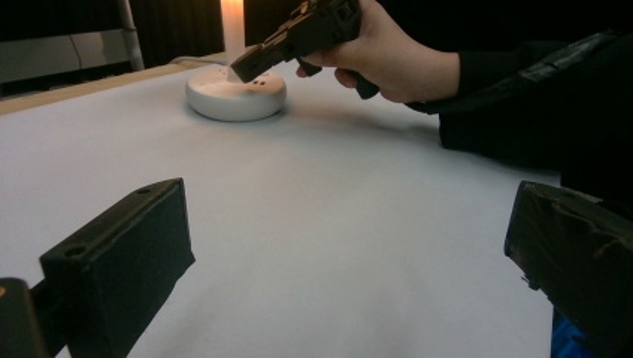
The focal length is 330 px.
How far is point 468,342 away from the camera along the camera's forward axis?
0.570ft

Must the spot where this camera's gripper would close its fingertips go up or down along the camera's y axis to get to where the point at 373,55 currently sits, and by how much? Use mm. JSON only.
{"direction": "up", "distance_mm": 124}

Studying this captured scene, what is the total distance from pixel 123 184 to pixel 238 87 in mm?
171

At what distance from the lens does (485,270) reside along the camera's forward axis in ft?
0.707

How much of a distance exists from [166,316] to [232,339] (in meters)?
0.038

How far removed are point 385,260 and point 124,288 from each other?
17.5 centimetres

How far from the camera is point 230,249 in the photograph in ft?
0.698

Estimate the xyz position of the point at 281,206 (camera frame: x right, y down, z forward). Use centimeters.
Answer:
(-2.7, 2.1, 25.3)

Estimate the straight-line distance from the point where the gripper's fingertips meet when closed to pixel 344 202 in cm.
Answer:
15.0

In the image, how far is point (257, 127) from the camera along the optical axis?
1.173 feet

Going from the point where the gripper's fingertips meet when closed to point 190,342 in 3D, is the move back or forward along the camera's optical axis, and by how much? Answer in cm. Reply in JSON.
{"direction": "forward", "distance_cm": 4.8}

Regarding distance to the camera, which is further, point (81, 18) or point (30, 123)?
point (81, 18)

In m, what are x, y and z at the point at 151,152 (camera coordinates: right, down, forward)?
(-0.154, -0.025, 0.300)

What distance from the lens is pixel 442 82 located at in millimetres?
310

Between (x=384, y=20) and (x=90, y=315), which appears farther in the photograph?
(x=384, y=20)

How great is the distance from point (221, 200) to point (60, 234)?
0.105 metres

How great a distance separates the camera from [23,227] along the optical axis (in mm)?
214

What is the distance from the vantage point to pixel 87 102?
37.6 cm

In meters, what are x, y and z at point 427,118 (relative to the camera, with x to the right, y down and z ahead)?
(0.142, -0.078, 0.415)

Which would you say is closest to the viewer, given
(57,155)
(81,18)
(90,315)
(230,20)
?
(90,315)

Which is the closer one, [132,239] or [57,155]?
[132,239]

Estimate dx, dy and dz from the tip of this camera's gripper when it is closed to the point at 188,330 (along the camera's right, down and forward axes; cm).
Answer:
(-7.6, 7.1, 5.3)

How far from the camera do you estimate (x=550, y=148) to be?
0.307m

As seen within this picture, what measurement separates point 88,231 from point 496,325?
7.98 inches

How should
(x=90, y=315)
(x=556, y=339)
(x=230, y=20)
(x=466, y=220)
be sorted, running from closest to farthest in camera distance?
1. (x=90, y=315)
2. (x=556, y=339)
3. (x=466, y=220)
4. (x=230, y=20)

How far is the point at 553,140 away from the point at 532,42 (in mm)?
94

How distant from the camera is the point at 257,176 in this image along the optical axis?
0.928ft
